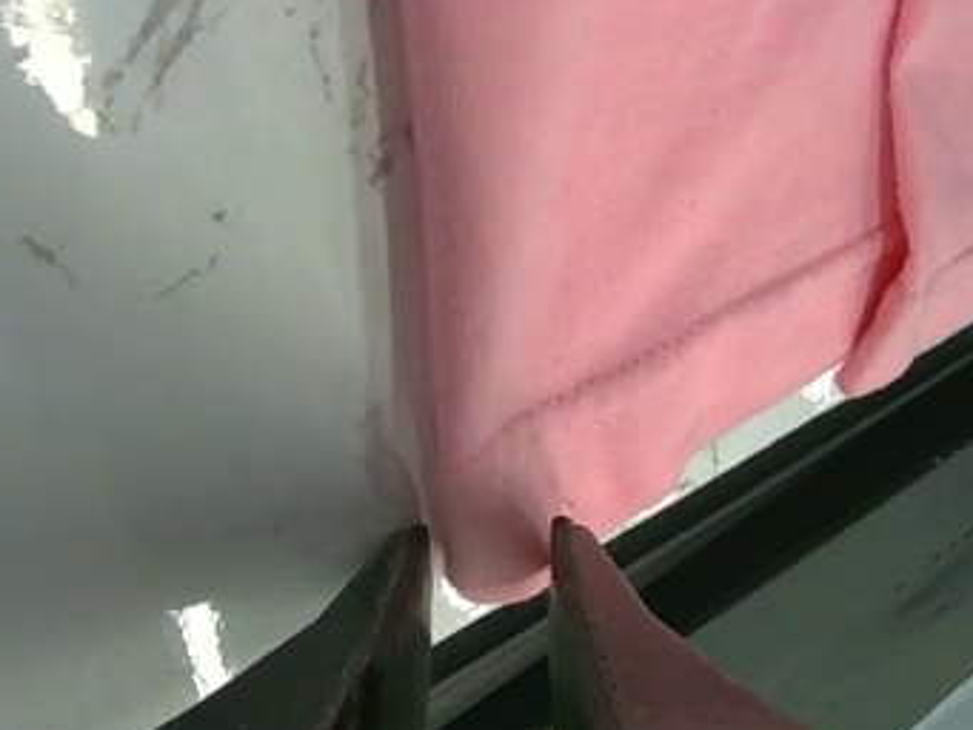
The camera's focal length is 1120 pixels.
### What distance lies between the pink cloth seen at <806, 21> and the tips of the gripper? Answer in a sentence.
I'd put it at 8.0 centimeters.

